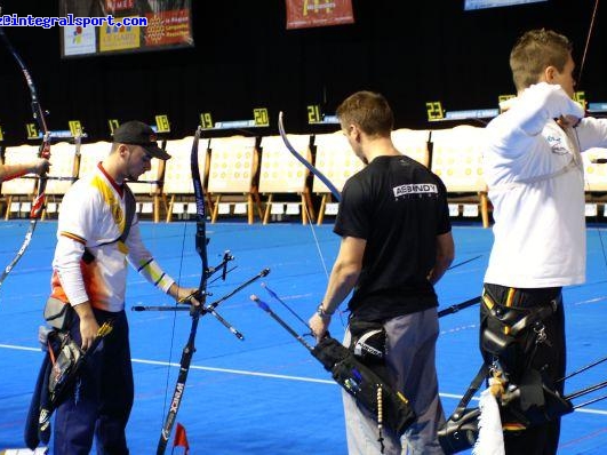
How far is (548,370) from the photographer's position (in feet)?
10.9

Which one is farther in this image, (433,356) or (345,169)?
(345,169)

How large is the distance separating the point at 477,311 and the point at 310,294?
150 centimetres

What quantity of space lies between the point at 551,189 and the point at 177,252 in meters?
9.78

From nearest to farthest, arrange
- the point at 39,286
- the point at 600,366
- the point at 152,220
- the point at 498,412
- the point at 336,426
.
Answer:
the point at 498,412, the point at 336,426, the point at 600,366, the point at 39,286, the point at 152,220

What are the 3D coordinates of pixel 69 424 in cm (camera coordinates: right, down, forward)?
(-85, 72, 409)

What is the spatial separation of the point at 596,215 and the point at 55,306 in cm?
1012

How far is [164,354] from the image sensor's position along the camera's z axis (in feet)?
23.6

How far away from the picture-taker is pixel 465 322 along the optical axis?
309 inches

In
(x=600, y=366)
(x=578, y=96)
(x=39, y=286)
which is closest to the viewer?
(x=600, y=366)

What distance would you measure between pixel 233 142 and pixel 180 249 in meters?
3.66

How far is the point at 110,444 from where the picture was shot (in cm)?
435

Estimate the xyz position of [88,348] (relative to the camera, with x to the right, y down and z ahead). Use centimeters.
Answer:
(-78, 44, 406)

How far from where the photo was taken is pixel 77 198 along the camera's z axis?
4.15 m

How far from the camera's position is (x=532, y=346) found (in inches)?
130

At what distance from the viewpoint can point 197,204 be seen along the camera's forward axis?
15.0 ft

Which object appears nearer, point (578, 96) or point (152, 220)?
point (578, 96)

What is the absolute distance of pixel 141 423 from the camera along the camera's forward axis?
213 inches

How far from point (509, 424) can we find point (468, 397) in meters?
0.25

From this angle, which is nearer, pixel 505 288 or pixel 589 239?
pixel 505 288

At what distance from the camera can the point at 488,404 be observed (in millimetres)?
3200

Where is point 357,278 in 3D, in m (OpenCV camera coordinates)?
(0.17, 0.16, 3.49)

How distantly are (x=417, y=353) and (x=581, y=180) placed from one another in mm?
774
